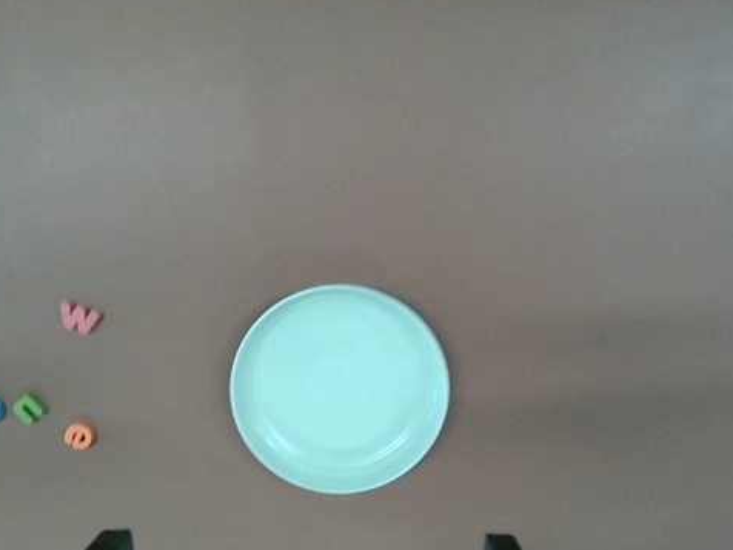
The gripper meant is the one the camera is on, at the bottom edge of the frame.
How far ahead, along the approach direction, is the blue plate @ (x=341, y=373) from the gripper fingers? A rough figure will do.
The fingertips would come level with the blue plate @ (x=341, y=373) after a forward move of 15in.

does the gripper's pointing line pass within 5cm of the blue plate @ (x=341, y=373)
yes

